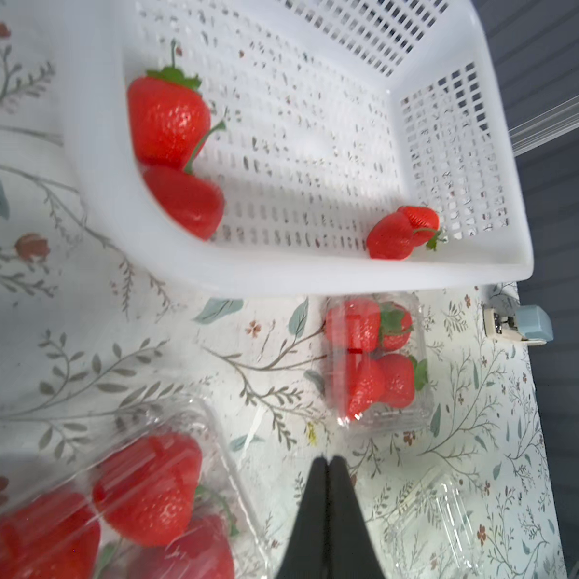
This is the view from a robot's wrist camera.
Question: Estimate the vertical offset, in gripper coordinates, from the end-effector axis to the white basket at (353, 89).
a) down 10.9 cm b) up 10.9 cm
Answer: b) up 10.9 cm

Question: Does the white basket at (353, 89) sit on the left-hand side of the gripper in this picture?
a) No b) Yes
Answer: a) No

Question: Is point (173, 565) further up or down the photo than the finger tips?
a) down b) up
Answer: a) down

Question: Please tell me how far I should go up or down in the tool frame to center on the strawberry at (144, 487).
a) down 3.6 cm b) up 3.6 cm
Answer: a) down 3.6 cm

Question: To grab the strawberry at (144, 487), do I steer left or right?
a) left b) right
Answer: a) left

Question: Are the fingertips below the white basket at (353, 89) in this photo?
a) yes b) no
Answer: a) yes

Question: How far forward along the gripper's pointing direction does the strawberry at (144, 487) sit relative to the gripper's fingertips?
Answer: 1.9 cm

